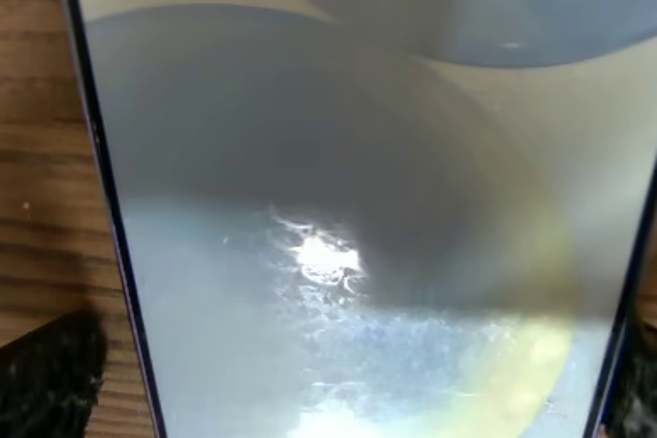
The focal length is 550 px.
> How much should the claw move across and up or down to aim at the phone seen at (x=390, y=132)? [centimetres] Format: JSON Count left and up as positive.
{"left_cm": -0.5, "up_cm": 4.3}
